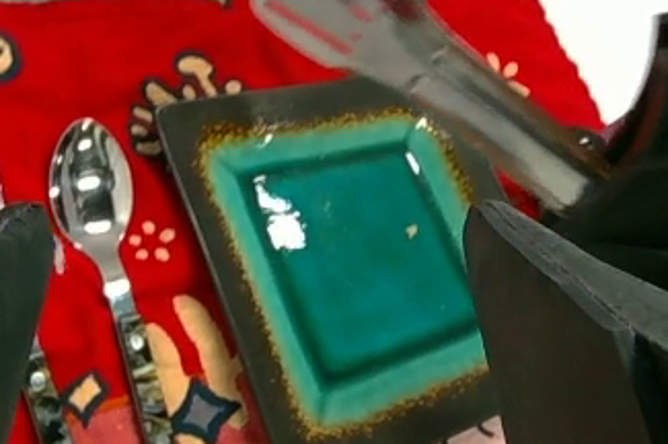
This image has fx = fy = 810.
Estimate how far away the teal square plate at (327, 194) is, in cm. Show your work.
Actual size ≈ 20.3 cm
Edge pixels: (302, 87), (432, 442)
Apparent size = sqrt((432 - 302)^2 + (442 - 87)^2) = 378 px
Distance from the camera = focal length * actual size / apparent size = 810 * 20.3 / 378 = 43.5 cm
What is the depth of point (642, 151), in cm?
29.9
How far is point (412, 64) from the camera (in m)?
0.330
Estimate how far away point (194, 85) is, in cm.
45.4
